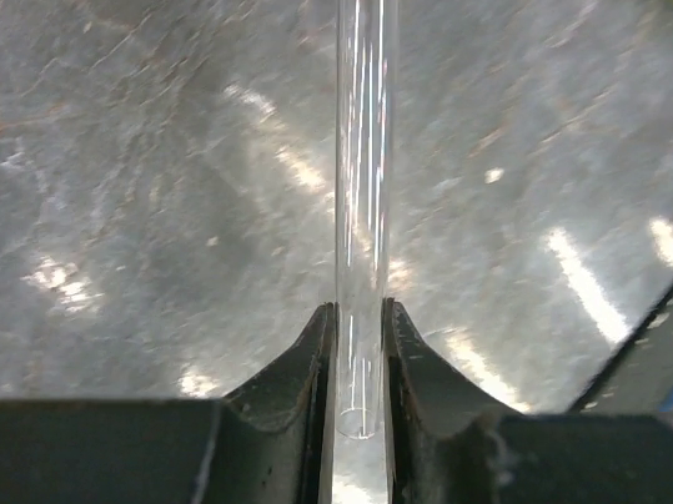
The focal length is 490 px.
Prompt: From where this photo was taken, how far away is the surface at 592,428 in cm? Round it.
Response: Around 3 cm.

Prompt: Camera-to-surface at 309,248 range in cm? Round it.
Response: Around 21 cm.

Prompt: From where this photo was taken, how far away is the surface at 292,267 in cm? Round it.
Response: Around 21 cm.

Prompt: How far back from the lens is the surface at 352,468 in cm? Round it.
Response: Around 24 cm.

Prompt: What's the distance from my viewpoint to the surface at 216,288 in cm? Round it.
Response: Around 20 cm.

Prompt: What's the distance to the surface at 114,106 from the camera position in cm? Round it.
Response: Around 17 cm.

